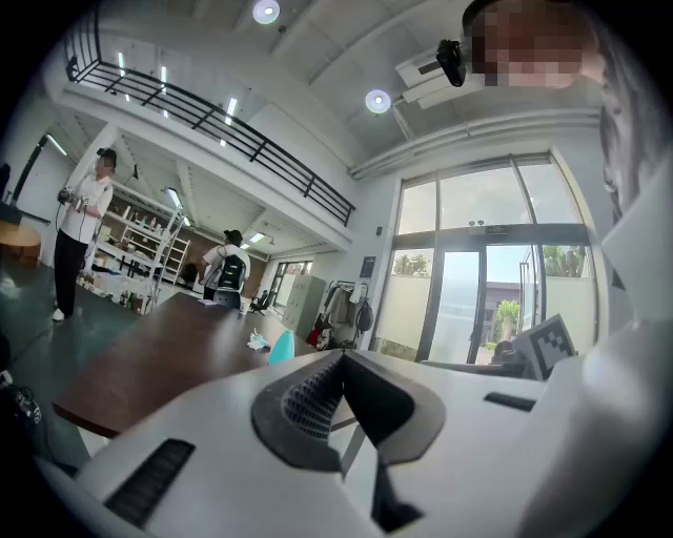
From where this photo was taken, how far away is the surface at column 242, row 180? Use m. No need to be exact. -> I'd say 2.22 m.
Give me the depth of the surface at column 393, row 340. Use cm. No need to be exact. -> 260 cm from the camera.
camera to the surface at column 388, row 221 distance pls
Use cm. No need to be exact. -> 316 cm.
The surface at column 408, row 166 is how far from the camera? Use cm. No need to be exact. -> The camera is 326 cm from the surface at column 408, row 166.
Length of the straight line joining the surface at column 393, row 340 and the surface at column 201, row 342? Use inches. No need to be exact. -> About 111 in.
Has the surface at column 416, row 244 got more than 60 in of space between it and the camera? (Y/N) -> Y
